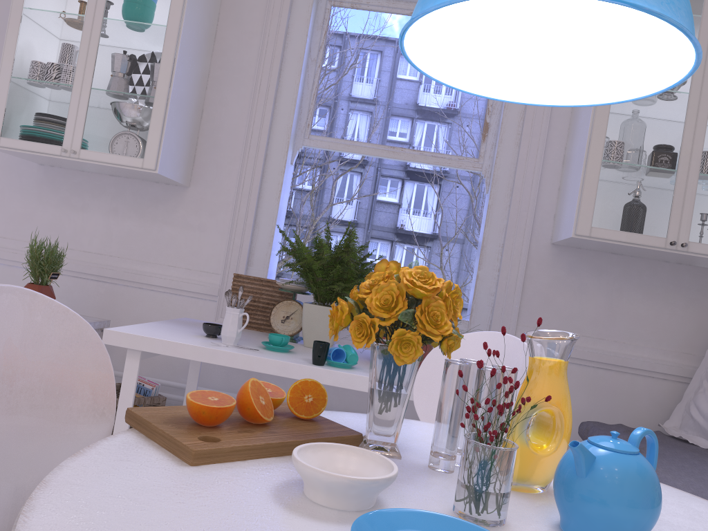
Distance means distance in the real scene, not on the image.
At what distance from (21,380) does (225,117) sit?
2.41m

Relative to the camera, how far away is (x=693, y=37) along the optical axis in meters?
1.02

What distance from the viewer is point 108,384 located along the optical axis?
100 centimetres

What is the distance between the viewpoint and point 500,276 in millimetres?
2931

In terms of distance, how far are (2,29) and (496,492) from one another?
3.50 meters

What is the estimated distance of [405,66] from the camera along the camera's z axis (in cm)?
316

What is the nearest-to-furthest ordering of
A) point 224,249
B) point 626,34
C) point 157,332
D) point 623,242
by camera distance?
point 626,34
point 157,332
point 623,242
point 224,249

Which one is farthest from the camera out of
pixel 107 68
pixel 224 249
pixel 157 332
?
pixel 224 249

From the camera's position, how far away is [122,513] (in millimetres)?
678

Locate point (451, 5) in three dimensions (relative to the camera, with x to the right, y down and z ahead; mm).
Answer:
(217, -575, 1357)

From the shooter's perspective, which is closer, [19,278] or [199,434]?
[199,434]

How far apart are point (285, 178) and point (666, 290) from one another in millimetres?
1907

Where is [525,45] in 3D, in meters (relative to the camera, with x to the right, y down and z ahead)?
(0.41, -0.52, 1.46)

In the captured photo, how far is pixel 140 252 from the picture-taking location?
310 centimetres

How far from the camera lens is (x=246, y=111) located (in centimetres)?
308

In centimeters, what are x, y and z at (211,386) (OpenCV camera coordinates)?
(-71, 60, 305)

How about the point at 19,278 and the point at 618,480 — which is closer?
the point at 618,480

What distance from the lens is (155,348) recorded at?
6.67ft

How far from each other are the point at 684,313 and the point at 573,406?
67 cm

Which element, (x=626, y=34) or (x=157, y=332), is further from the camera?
(x=157, y=332)

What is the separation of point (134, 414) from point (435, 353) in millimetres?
987

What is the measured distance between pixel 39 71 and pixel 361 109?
1.52 metres

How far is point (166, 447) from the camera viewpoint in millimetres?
910
